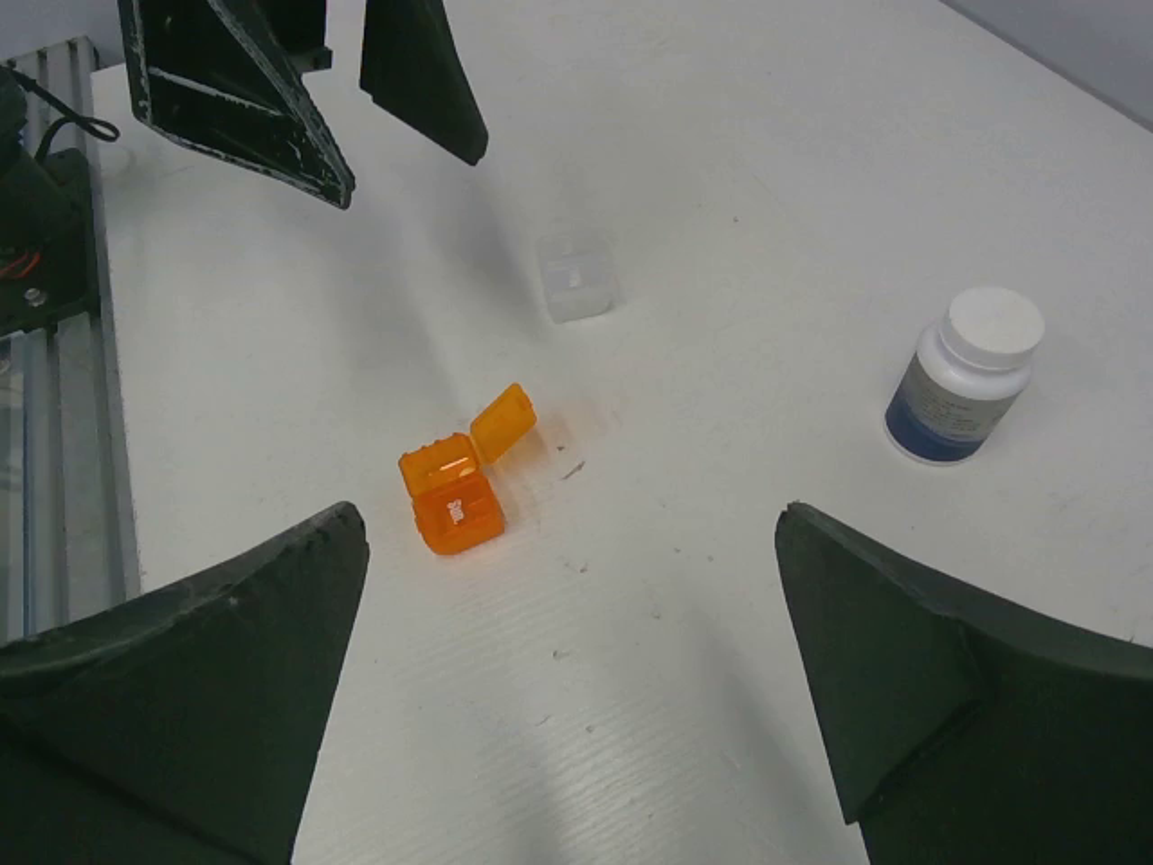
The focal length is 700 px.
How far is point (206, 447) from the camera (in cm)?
41.0
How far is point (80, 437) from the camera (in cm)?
42.8
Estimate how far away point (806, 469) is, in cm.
36.7
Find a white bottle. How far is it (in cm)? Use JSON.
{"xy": [966, 373], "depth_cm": 30.8}
